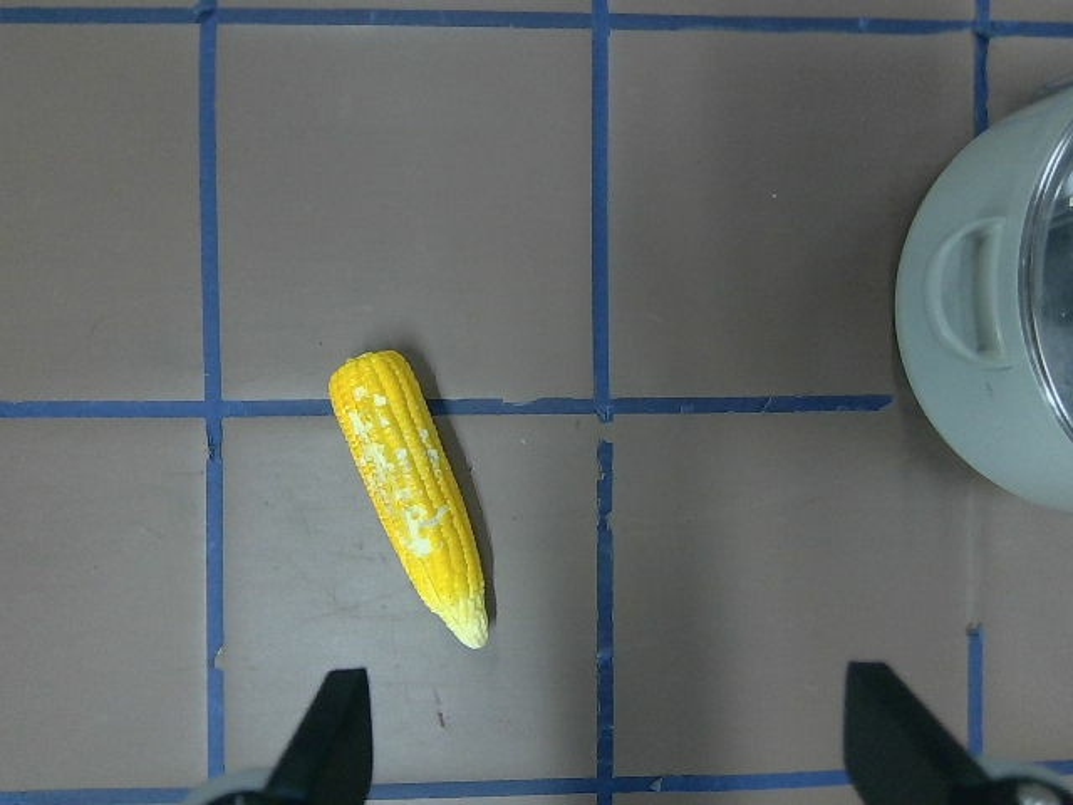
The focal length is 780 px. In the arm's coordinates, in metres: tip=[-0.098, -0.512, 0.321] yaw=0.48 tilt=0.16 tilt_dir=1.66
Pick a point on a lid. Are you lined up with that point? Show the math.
Lid: pixel (1048, 225)
Spot straight below the gripper: (535, 515)
Gap right in the picture ~ 0.242 m
Gap up in the picture ~ 0.145 m
Picture right, in the arm's axes = (cos(yaw), sin(yaw)) = (cos(0.48), sin(0.48)) = (0.887, 0.462)
Picture up, in the arm's axes = (-sin(yaw), cos(yaw)) = (-0.462, 0.887)
Move = gap right * picture right + gap up * picture up = 0.242 * (0.887, 0.462) + 0.145 * (-0.462, 0.887) = (0.148, 0.240) m
Target = tip + move = (-0.098, -0.512) + (0.148, 0.240) = (0.050, -0.272) m
Distance to move = sqrt(0.148**2 + 0.240**2) = 0.282 m
Lined up (within 0.02 m)? 0.282 >= 0.02, so no
